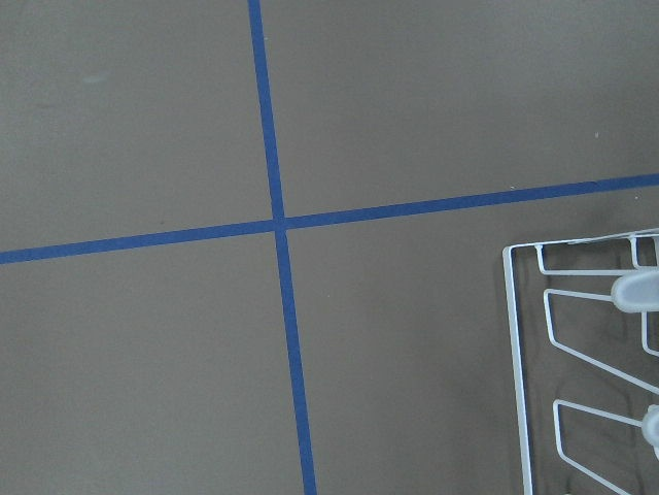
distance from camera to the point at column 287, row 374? 15.7 in
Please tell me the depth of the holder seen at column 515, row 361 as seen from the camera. 15.6 in
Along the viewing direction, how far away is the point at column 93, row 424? 15.7 in
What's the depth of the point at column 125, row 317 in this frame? 15.9 in
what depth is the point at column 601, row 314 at 15.7 in
